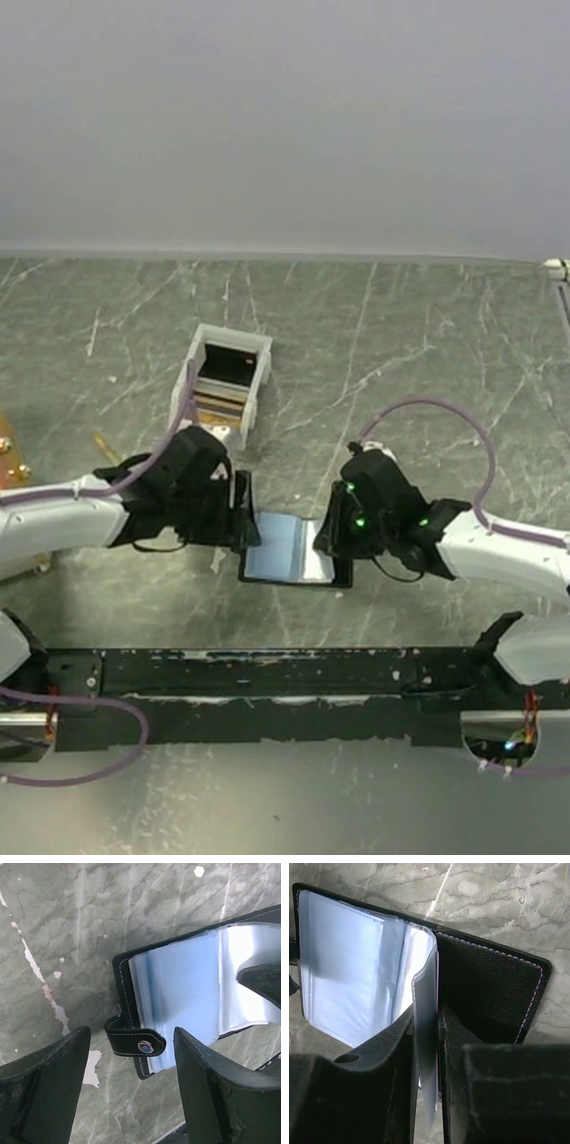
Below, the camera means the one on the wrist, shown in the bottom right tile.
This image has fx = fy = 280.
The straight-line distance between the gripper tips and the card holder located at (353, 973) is 0.053m.
